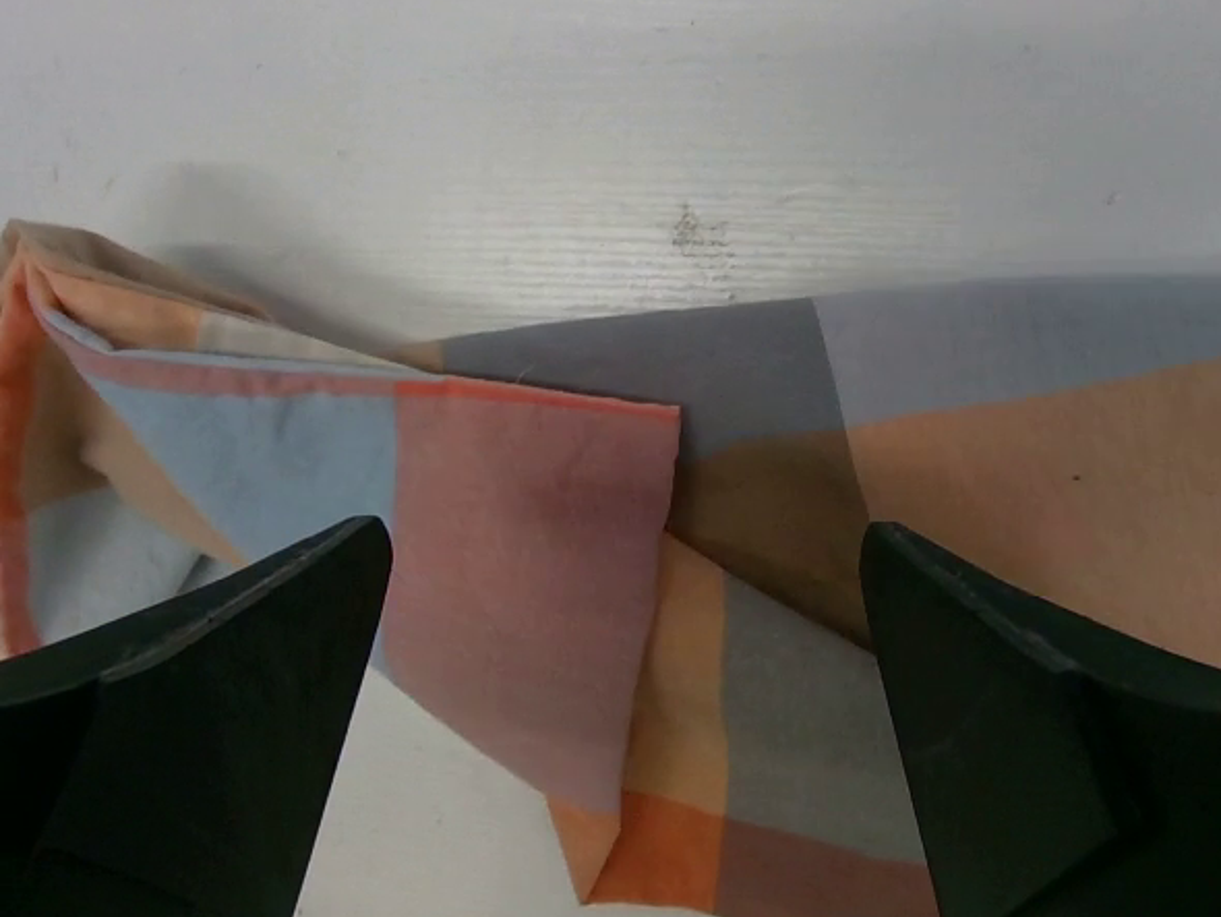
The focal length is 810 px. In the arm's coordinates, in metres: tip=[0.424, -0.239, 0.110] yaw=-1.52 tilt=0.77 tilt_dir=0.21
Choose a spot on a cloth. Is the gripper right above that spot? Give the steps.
Cloth: at (628, 504)
Spot straight below the gripper: (669, 482)
Offset right in the image ≈ -0.010 m
Offset up in the image ≈ -0.005 m
Image right, in the arm's axes = (cos(yaw), sin(yaw)) = (cos(-1.52), sin(-1.52)) = (0.051, -0.999)
Image up, in the arm's axes = (-sin(yaw), cos(yaw)) = (0.999, 0.051)
Move = offset right × image right + offset up × image up = -0.010 × (0.051, -0.999) + (-0.005) × (0.999, 0.051) = (-0.006, 0.010) m
Goal = tip + move = (0.424, -0.239) + (-0.006, 0.010) = (0.418, -0.229) m
Length of the move = √((-0.006)² + 0.010²) = 0.012 m
Lined up (within 0.02 m)? 0.012 < 0.02, so yes
